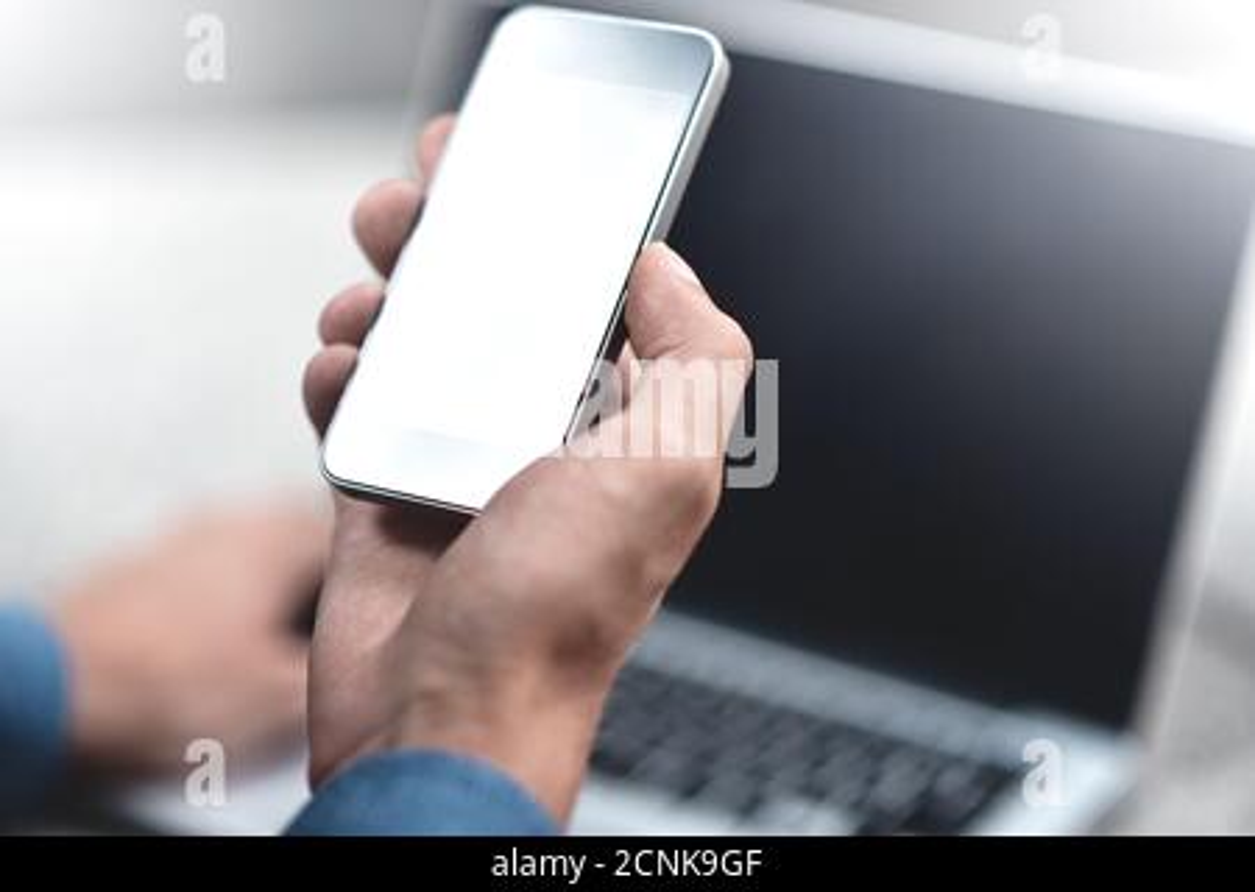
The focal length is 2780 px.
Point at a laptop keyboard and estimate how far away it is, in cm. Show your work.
Pixel: (785, 765)
Endpoints: (606, 726), (985, 804)
Size in the image = √((985 - 606)² + (804 - 726)²) = 387 px
Physical size ≈ 16.0 cm
Depth = focal length × physical size / size in the image = 2780 × 16.0 / 387 = 114.9 cm
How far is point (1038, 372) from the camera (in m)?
1.222
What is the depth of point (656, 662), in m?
1.201
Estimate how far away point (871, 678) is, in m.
1.222
